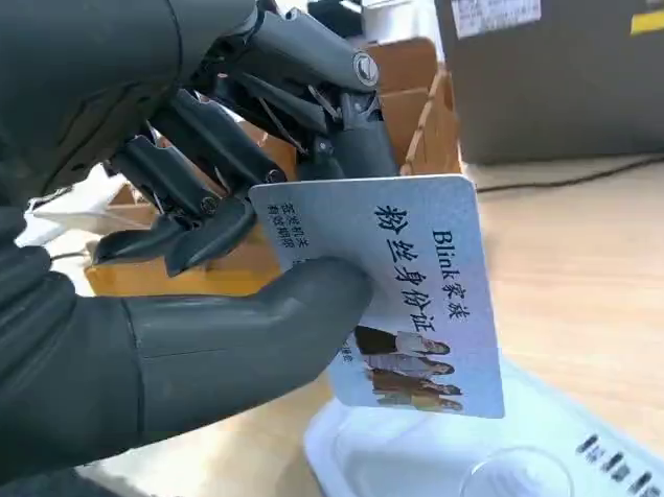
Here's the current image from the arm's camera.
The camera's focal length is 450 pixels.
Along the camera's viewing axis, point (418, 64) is 276 millimetres out.
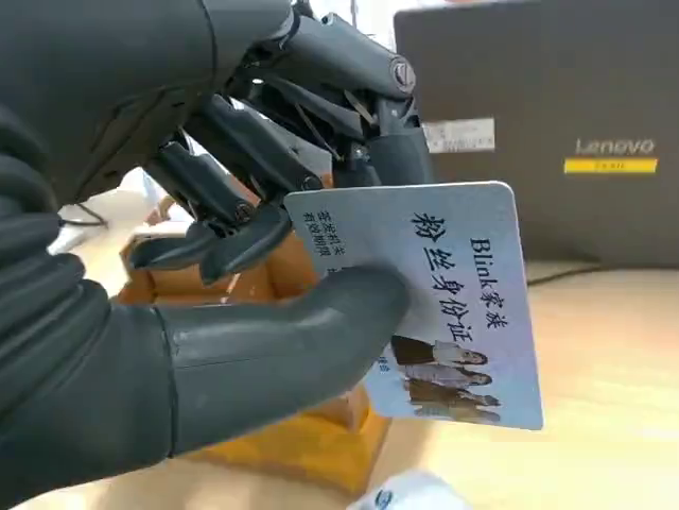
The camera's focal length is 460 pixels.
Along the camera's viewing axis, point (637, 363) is 300 millimetres out.
